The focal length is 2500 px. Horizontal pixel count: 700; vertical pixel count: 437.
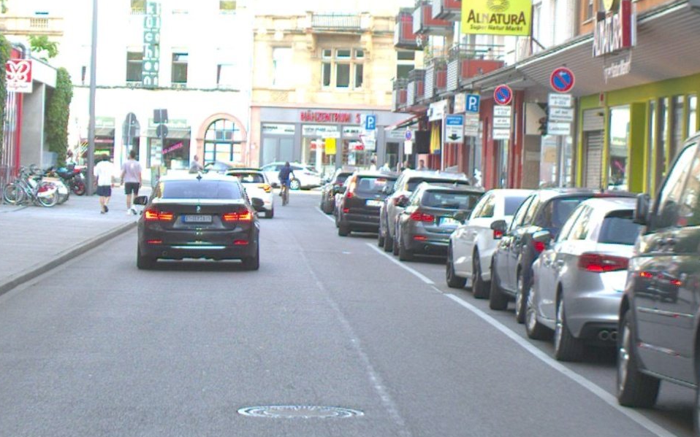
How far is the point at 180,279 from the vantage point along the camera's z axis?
33074 mm

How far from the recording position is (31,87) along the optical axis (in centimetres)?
7732

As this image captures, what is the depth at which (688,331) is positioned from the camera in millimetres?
15608

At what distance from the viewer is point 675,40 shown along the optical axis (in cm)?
4034

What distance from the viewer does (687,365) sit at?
1575cm

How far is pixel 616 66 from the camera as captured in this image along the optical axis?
160 feet
